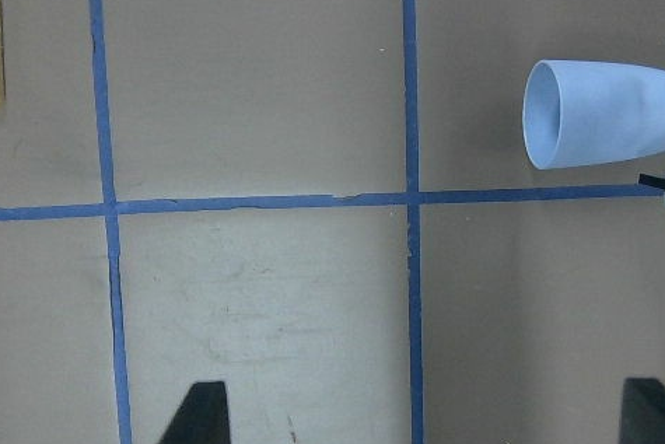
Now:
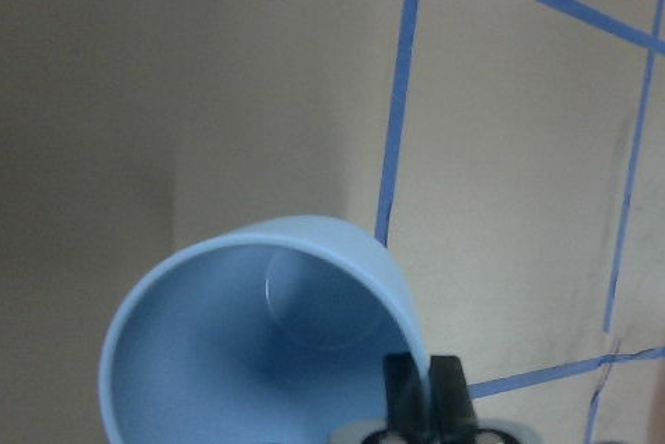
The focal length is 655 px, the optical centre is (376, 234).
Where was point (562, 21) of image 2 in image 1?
out of view
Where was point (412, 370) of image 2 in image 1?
on the gripper
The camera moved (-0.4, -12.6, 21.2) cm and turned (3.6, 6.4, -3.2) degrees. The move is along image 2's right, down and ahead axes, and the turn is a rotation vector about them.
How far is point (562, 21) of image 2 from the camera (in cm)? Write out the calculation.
In image 1: out of view, so can't triangulate
Depth by eye ≈ 36.9 cm
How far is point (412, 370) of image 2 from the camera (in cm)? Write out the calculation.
In image 1: it moves with the camera, so can't triangulate
Depth by eye ≈ 14.5 cm
